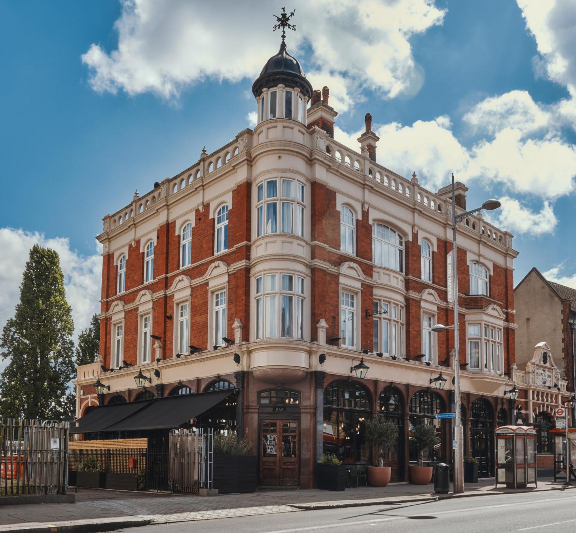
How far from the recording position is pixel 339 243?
26938 millimetres

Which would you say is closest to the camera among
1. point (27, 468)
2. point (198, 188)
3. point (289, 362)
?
point (27, 468)

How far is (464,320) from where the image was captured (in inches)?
1298

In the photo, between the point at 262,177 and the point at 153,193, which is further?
the point at 153,193

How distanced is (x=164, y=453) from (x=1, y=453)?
671 cm

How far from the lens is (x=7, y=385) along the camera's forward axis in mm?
42344

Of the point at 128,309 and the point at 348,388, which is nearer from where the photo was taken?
the point at 348,388

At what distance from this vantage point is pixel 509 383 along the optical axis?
113ft

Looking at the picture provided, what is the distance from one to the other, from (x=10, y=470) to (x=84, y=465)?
333 inches

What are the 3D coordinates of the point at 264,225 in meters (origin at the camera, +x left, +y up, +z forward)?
(0.86, 1.48, 25.39)

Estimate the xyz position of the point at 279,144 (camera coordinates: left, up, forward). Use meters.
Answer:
(0.32, 4.50, 25.55)

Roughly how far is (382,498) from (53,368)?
2955cm

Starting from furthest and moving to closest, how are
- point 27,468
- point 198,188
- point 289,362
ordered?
point 198,188, point 289,362, point 27,468

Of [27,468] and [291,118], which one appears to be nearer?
[27,468]

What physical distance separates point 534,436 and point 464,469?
11.7 feet

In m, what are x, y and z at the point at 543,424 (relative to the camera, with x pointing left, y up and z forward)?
(-13.86, -8.56, 37.66)

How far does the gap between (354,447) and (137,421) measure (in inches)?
335

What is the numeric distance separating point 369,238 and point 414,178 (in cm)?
500

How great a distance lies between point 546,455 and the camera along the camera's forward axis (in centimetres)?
3641

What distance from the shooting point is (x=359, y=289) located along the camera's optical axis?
1075 inches

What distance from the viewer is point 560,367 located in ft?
141

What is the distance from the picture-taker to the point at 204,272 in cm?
2822

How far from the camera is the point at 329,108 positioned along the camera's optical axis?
3000 cm
